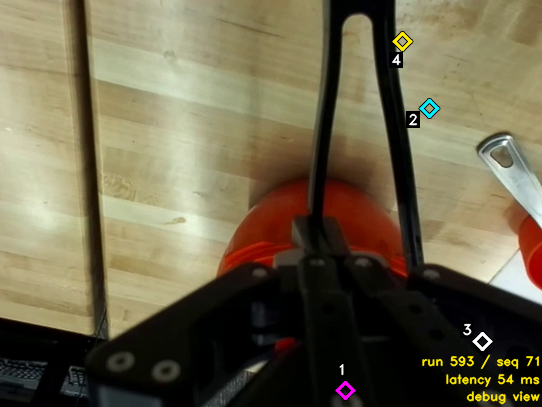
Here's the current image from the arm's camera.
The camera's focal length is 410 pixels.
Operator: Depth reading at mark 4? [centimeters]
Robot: Approximately 22.3 centimeters.
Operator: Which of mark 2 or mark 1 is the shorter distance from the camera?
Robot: Mark 1.
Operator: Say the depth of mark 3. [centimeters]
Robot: Approximately 11.3 centimeters.
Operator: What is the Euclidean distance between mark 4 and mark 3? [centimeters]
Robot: Approximately 16.5 centimeters.
